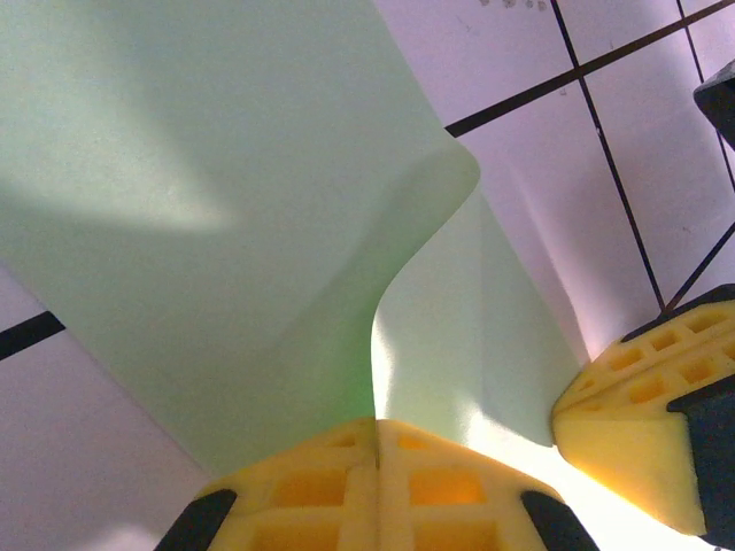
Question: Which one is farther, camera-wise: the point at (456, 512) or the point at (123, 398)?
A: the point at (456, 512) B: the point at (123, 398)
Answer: B: the point at (123, 398)

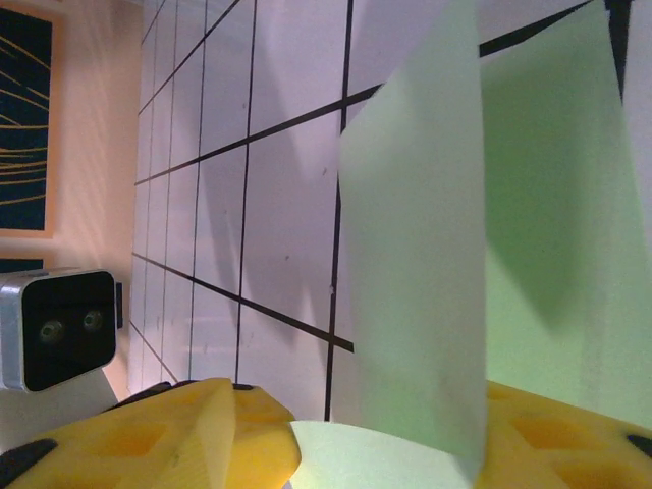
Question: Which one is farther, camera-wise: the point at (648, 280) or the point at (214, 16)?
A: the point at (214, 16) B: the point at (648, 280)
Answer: A: the point at (214, 16)

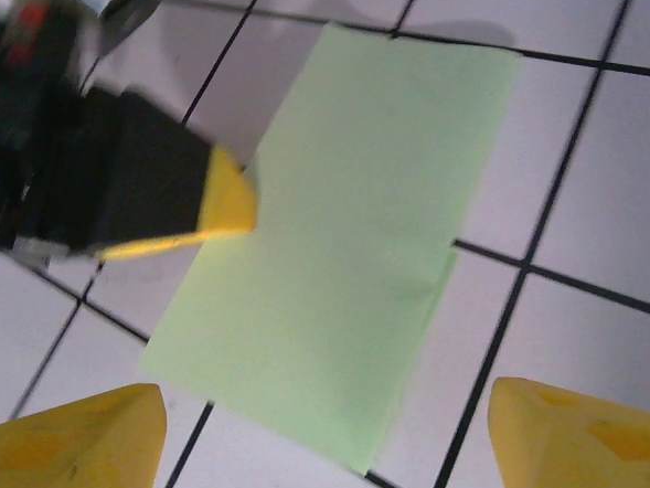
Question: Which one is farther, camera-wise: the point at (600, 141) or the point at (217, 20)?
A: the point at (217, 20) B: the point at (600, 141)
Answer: A: the point at (217, 20)

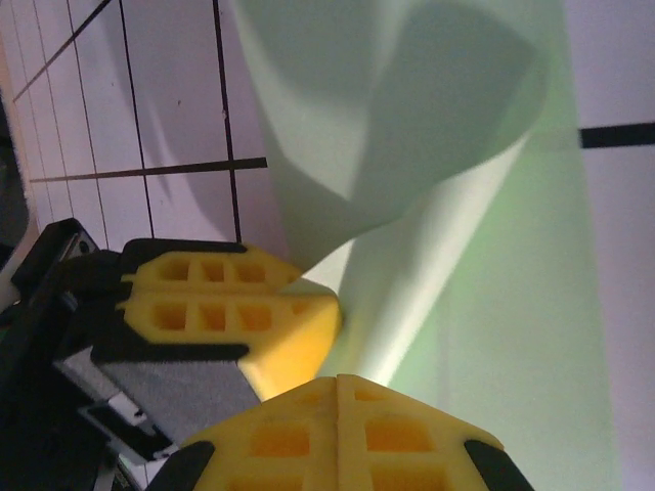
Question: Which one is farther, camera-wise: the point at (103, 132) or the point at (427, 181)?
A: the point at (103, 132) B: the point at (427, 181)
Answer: A: the point at (103, 132)

